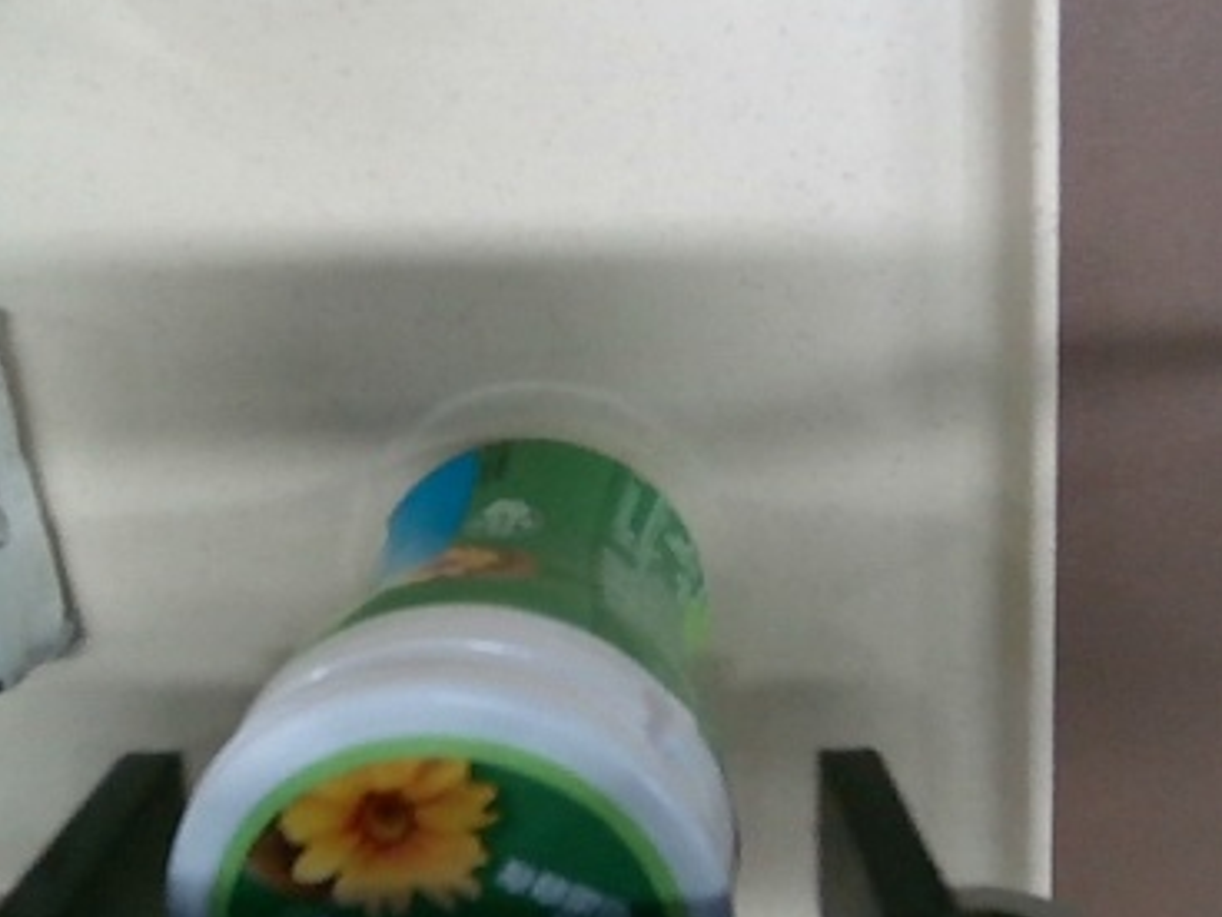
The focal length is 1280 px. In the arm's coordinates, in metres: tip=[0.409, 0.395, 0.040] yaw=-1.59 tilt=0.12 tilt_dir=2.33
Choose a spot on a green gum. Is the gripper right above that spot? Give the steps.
Green gum: at (489, 845)
Where the gripper would land: (512, 780)
Error right in the image ≈ 0.004 m
Error up in the image ≈ 0.015 m, after correcting for the viewing angle (in raw pixels, the point is below the landing spot)
Image right, in the arm's axes = (cos(yaw), sin(yaw)) = (cos(-1.59), sin(-1.59)) = (-0.019, -1.000)
Image up, in the arm's axes = (-sin(yaw), cos(yaw)) = (1.000, -0.019)
Move = error right * image right + error up * image up = 0.004 * (-0.019, -1.000) + 0.015 * (1.000, -0.019) = (0.015, -0.004) m
New position = tip + move = (0.409, 0.395) + (0.015, -0.004) = (0.424, 0.391) m
Length of the move = sqrt(0.015^2 + (-0.004)^2) = 0.016 m
Lined up (within 0.02 m)? 0.016 < 0.02, so yes
